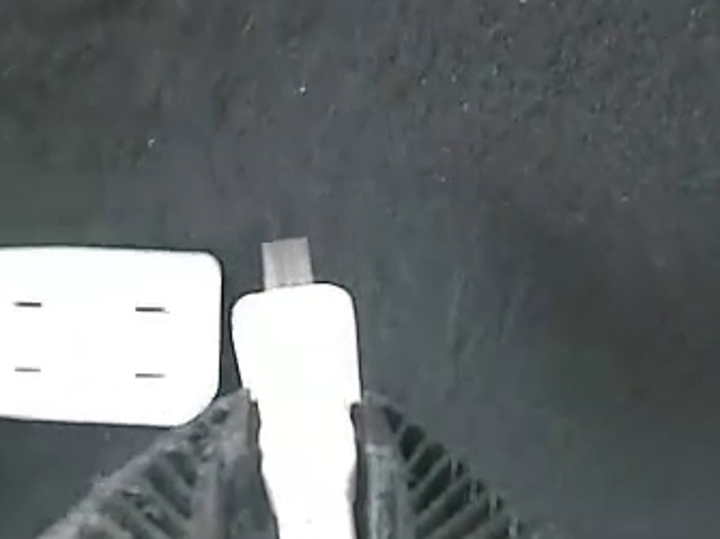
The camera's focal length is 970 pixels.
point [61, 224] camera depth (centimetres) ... 18.9
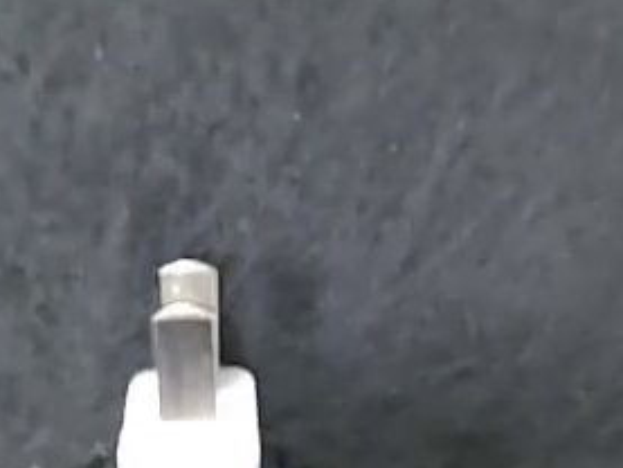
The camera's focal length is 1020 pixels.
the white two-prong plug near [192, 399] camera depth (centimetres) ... 11.0
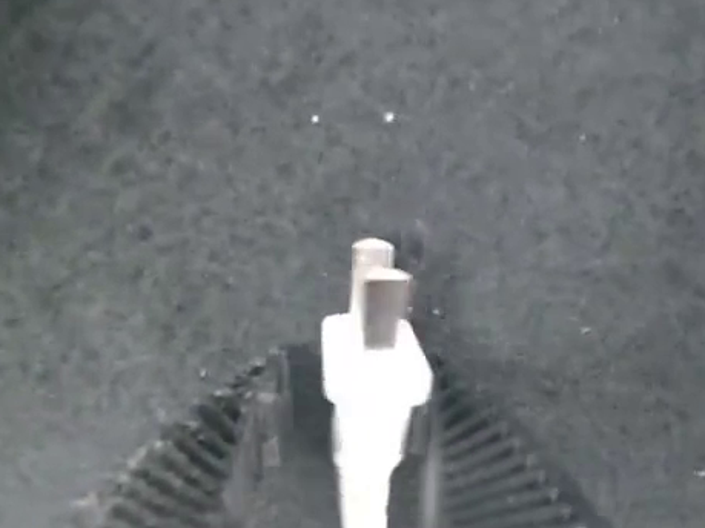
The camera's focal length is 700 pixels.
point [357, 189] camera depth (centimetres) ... 11.2
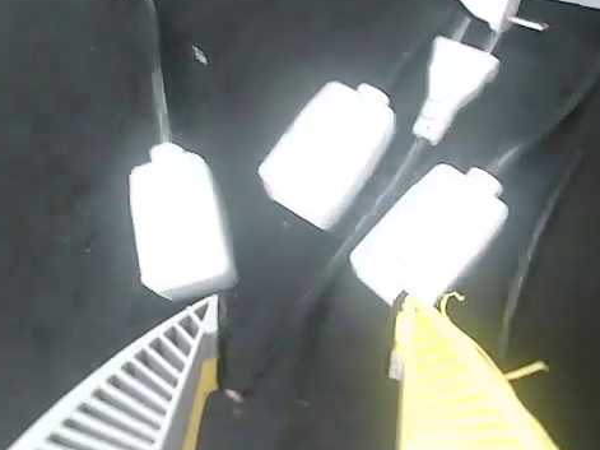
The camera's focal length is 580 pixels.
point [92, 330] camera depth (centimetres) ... 22.2
